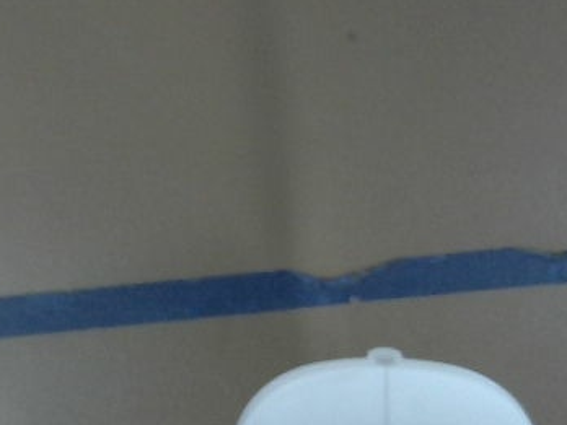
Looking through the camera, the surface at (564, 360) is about 184 mm away.
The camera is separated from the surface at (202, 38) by 169 mm.
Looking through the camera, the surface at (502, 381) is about 185 mm away.
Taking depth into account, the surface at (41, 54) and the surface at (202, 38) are 35 mm apart.
